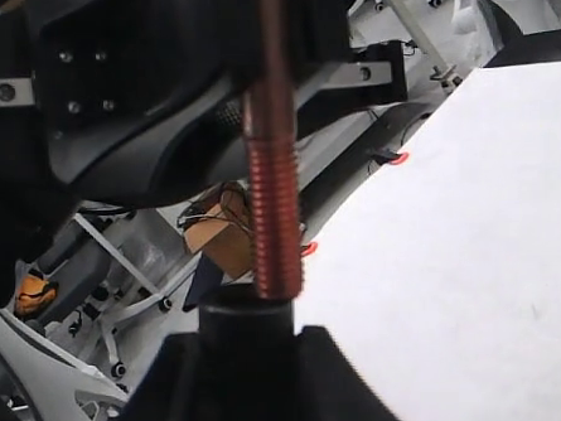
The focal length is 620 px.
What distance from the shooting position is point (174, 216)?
298.3cm

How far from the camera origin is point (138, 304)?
9.008 ft

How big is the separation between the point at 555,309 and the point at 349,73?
0.314 metres

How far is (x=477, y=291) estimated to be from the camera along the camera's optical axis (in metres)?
0.488

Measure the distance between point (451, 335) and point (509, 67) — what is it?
1.304ft

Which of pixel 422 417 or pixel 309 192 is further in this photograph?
pixel 309 192

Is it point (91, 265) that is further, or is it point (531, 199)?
point (91, 265)

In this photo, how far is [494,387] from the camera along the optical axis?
411 mm

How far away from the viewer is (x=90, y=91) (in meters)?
0.128

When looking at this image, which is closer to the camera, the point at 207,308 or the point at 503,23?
the point at 207,308

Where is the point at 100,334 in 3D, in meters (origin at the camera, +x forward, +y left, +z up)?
(2.682, 0.787, -0.542)

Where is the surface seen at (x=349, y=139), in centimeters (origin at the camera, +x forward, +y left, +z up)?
(245.5, -27.3, 28.1)

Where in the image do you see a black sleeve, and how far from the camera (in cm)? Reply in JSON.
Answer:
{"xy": [248, 386], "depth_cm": 10.6}

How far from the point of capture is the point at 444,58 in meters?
2.585

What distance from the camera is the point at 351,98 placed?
0.604 ft

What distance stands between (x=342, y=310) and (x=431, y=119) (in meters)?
0.302

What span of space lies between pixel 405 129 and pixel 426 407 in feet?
6.871

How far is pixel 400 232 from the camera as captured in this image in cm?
62.2
